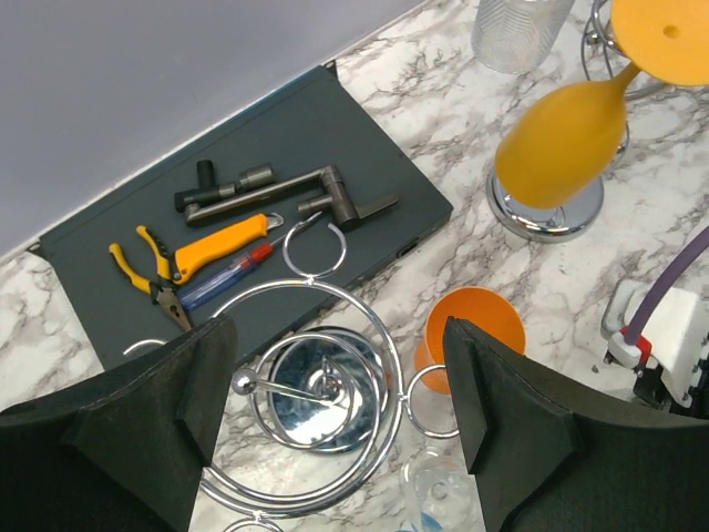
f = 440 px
What's the range from the camera to point (597, 299)? Give it in m. Return JSON. -> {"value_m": 0.528}
Could you estimate how far point (567, 114) is from the camera? Give it in m. Return JSON. -> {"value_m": 0.309}
I need to know if point (76, 90) is closer than 1 m to the camera. Return JSON. -> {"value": true}
Point (52, 375) — depth? Give it in m. Return JSON. -> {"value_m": 0.532}
I need to know: is point (127, 22) over 0.84 m from the camera? Return JSON. -> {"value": false}
How far from point (597, 299) is point (76, 90)? Give it in m. Return JSON. -> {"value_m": 0.660}
Calculate the distance from point (127, 22) to point (602, 194). Give it in m. Return JSON. -> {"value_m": 0.598}
Tell me the distance from the viewpoint to point (80, 289). Give it in m. Return JSON. -> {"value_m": 0.519}
